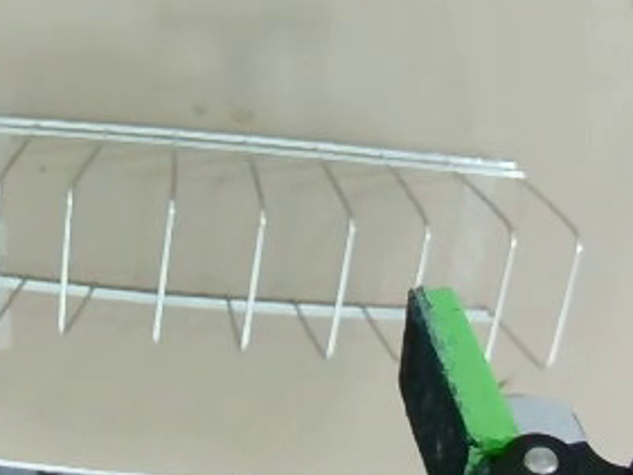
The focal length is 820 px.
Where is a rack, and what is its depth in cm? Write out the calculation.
Pixel: (77, 217)
Edges: (234, 335), (251, 135)
Size in the image = sqrt((251 - 234)^2 + (335 - 135)^2) = 201 px
Actual size: about 11.2 cm
Distance = focal length * actual size / size in the image = 820 * 11.2 / 201 = 45.7 cm
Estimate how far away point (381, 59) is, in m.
0.416
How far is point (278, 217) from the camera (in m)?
0.433
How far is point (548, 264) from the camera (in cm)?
43.5
